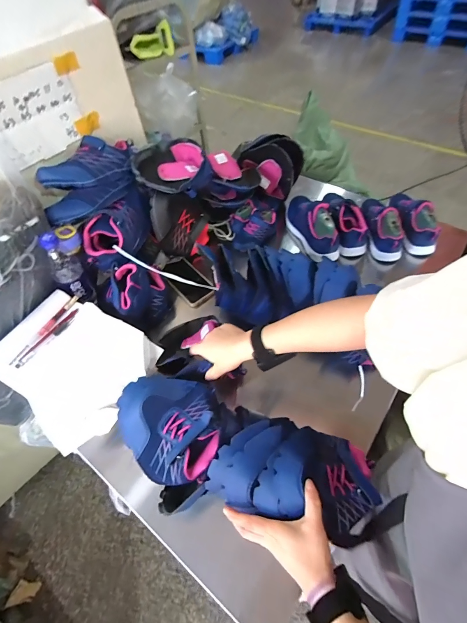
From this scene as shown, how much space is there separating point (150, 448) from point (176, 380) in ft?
0.377

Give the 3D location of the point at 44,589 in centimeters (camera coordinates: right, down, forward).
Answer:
(-65.8, 96.6, 105.5)

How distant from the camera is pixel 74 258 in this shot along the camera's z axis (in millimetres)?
664

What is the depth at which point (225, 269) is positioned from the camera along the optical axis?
0.636 m

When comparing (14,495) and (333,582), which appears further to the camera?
(14,495)

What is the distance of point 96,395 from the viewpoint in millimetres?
532

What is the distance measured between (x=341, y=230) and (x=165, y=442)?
632mm

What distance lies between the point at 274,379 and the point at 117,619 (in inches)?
40.71

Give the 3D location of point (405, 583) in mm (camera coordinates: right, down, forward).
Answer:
(212, 334, 371)

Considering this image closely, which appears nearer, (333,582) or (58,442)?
(333,582)

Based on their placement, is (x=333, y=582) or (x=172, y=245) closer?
(x=333, y=582)

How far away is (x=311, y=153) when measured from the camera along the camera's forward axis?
1541 millimetres

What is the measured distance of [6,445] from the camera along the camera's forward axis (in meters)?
1.013

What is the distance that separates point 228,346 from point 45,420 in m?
0.332

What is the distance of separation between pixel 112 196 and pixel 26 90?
0.218 meters

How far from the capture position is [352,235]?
0.766 metres

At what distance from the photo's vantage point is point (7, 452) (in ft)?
3.394

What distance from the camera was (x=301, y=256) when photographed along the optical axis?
61.4 centimetres

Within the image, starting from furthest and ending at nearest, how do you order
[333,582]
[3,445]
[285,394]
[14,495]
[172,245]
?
[14,495], [3,445], [172,245], [285,394], [333,582]

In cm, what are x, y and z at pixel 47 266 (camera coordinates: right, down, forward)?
(-37.3, -9.0, 61.0)

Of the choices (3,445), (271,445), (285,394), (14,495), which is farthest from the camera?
(14,495)

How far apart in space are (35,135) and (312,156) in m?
1.315

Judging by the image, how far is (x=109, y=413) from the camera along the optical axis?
1.725ft
